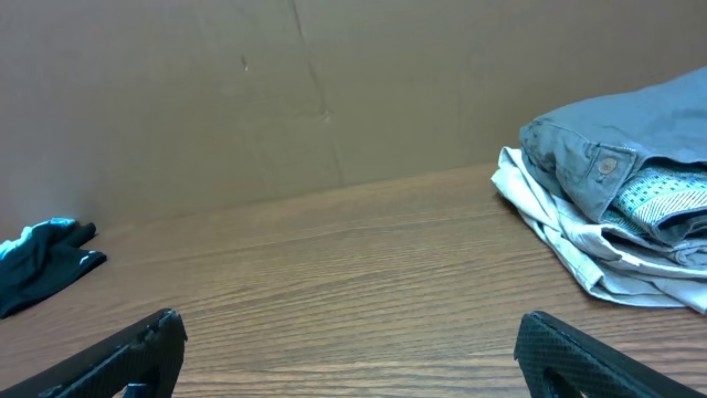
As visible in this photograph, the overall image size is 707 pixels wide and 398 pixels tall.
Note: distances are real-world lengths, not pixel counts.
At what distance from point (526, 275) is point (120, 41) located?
648 mm

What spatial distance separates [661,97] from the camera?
16.32 inches

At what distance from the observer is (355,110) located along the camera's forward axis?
1.894ft

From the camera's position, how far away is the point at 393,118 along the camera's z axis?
1.902 feet

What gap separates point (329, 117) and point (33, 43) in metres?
0.479

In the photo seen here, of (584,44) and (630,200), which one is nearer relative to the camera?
(630,200)

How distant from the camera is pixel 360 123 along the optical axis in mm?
588

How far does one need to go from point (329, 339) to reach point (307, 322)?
0.123 ft

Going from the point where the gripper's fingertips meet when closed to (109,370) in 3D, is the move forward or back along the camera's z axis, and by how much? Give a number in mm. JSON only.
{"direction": "back", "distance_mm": 28}

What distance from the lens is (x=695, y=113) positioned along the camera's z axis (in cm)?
38.1

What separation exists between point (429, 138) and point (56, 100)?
634mm

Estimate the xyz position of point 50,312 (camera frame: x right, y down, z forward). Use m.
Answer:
(-0.417, 0.160, 0.493)

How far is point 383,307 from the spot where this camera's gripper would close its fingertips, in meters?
0.275

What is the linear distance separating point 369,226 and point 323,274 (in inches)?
4.37

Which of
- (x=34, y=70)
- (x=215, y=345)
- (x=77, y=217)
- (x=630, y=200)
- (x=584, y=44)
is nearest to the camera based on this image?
(x=630, y=200)

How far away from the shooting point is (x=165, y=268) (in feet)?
1.747

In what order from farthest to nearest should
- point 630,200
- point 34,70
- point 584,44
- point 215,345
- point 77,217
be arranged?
point 77,217
point 34,70
point 584,44
point 215,345
point 630,200

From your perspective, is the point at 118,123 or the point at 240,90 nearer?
the point at 240,90

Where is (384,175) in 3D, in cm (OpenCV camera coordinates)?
(6.1, -3.9, 63.0)

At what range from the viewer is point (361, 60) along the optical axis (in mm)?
539

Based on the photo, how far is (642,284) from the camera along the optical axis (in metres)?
0.285

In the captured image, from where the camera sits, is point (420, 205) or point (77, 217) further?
point (77, 217)

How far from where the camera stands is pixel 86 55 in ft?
1.848

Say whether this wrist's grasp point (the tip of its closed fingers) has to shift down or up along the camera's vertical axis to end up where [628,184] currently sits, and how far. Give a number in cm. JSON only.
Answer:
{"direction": "up", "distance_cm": 4.6}

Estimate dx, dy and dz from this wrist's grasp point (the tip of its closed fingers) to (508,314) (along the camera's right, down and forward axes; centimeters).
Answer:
(14.0, 6.9, 22.1)

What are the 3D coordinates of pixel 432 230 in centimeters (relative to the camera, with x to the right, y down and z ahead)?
(10.6, 4.3, 46.2)

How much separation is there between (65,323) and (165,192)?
28.2cm
